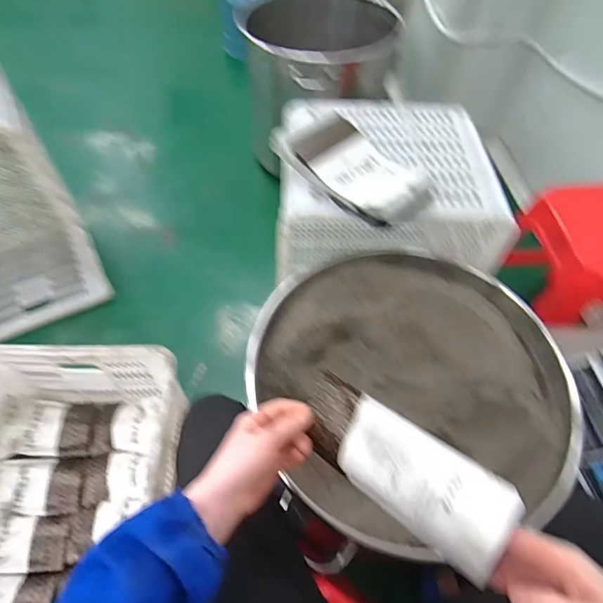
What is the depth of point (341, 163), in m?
0.74
